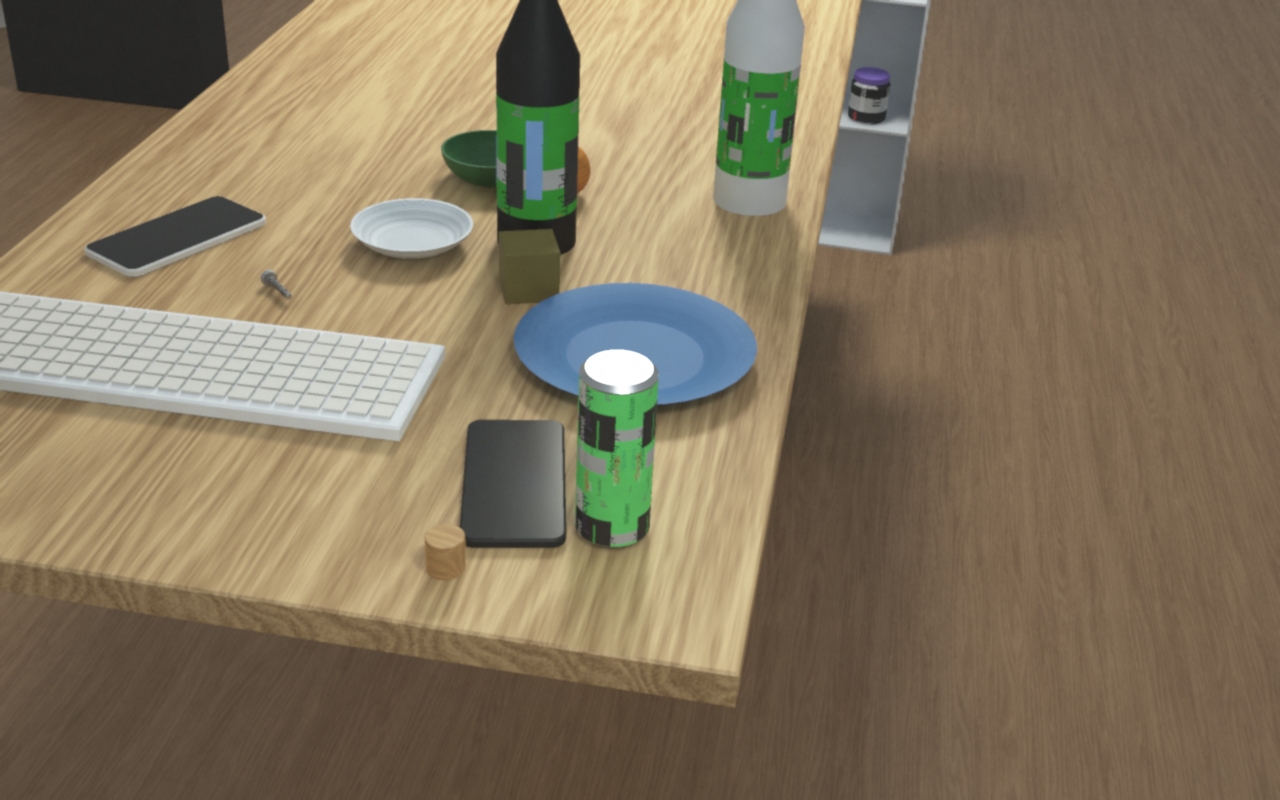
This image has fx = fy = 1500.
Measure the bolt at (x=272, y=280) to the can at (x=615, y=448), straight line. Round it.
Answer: roughly 0.5 meters
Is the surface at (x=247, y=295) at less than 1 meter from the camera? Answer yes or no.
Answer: no
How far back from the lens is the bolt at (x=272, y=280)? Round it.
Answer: roughly 1.3 meters
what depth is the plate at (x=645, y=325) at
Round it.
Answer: roughly 1.3 meters
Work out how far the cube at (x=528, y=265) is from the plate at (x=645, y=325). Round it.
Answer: roughly 0.1 meters
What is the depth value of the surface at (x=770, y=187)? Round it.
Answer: roughly 1.5 meters
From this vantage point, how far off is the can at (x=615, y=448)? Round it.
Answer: roughly 1.0 meters
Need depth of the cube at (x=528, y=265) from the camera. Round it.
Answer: roughly 1.3 meters
